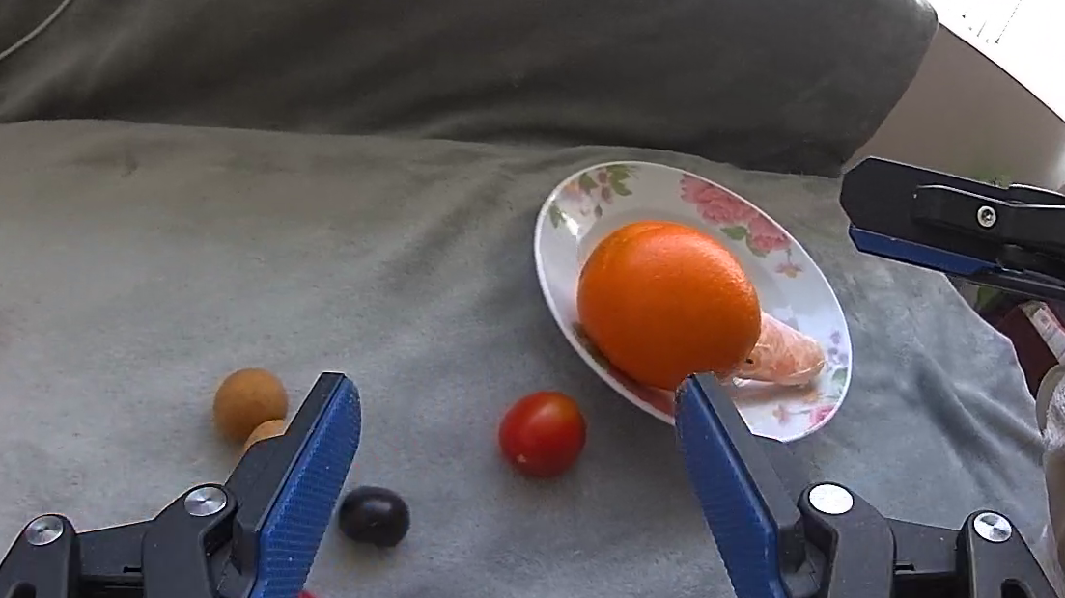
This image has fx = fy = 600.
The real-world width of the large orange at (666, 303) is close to 2.4 inches.
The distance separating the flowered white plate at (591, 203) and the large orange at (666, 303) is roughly 4.3 inches.
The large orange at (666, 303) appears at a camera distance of 8.1 inches.
